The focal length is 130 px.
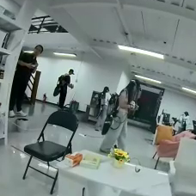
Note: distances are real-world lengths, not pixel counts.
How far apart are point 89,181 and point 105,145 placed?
1.634m

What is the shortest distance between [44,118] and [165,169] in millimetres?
3746

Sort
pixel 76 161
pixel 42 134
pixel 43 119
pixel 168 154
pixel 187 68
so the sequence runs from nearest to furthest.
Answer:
pixel 76 161 < pixel 42 134 < pixel 168 154 < pixel 187 68 < pixel 43 119

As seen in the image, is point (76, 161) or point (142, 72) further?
point (142, 72)

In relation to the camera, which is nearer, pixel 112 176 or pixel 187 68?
pixel 112 176

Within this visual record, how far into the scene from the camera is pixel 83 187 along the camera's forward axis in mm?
970

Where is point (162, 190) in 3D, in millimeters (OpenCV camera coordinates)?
(465, 742, 776)

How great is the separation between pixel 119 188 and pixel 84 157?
0.499 meters

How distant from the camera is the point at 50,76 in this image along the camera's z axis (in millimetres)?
6532

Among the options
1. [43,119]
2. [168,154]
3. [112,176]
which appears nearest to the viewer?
[112,176]

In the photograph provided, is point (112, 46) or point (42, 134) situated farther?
point (112, 46)

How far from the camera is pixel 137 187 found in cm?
82.9

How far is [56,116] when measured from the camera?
1742 millimetres

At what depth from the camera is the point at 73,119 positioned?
163.6 centimetres

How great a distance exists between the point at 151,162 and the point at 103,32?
3768 millimetres

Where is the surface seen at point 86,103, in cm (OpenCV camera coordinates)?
(-47.0, 22.1, 571.8)

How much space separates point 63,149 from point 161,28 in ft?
9.690

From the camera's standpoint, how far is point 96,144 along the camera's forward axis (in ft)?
9.999

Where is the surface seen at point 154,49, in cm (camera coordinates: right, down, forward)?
(151.5, -152.3, 370.4)

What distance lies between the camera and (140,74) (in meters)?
5.350

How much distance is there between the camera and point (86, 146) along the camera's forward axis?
285.8cm

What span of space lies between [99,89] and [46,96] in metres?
2.672

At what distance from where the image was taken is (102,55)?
545.5 cm
